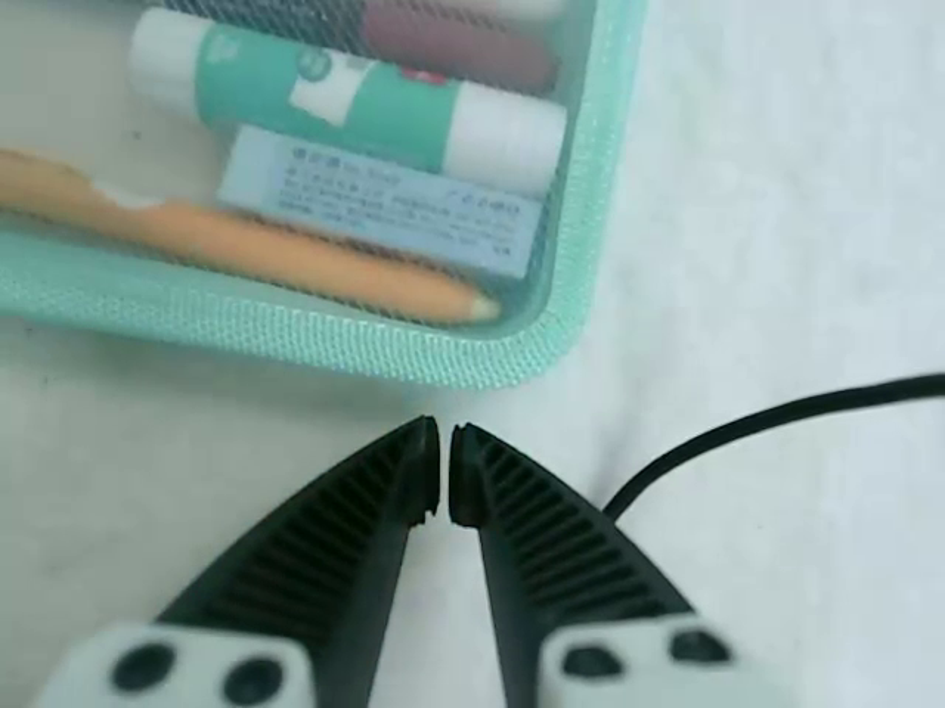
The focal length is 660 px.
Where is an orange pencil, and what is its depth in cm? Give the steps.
Location: (253, 258)
Endpoints: (238, 272), (253, 220)
Span in pixels = √((253 - 238)² + (272 - 220)²) = 54 px
Physical span ≈ 1.3 cm
Depth = focal length · physical span / span in pixels = 660 · 1.3 / 54 = 15.9 cm
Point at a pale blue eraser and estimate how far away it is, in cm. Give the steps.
Location: (377, 199)
Endpoints: (229, 165), (531, 242)
Span in pixels = √((531 - 229)² + (242 - 165)²) = 312 px
Physical span ≈ 7.5 cm
Depth = focal length · physical span / span in pixels = 660 · 7.5 / 312 = 15.9 cm
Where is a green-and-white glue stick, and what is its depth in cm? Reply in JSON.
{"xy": [347, 101], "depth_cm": 15.6}
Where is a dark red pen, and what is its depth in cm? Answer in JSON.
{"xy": [461, 44], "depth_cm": 17.2}
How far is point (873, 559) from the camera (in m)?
0.19
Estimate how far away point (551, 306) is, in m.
0.15
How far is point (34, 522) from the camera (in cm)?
16.2
